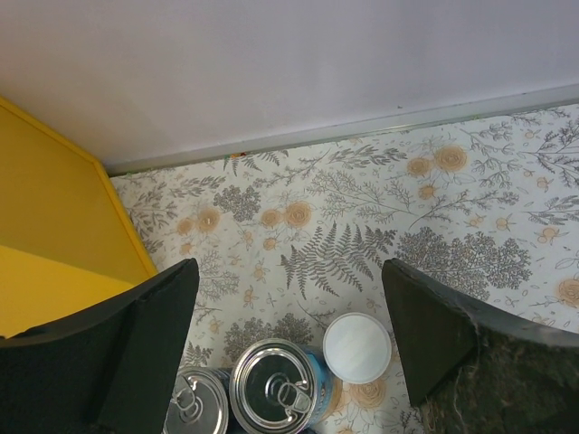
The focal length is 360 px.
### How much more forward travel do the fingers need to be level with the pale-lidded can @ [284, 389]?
6 millimeters

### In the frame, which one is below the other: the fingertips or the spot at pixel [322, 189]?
the fingertips

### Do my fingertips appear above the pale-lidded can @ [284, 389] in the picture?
yes

